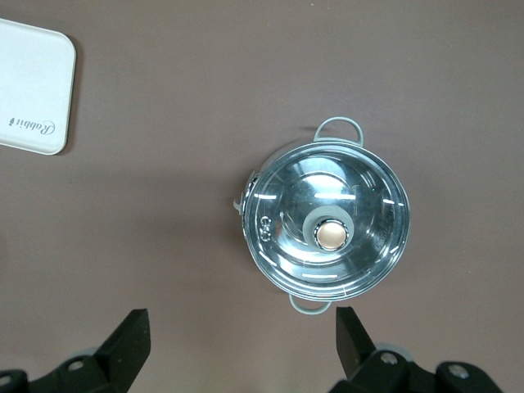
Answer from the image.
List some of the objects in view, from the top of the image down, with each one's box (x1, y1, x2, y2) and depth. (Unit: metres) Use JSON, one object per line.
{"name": "white plastic box", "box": [0, 19, 75, 155], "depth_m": 0.571}
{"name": "pot with glass lid", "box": [235, 117, 409, 314], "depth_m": 0.416}

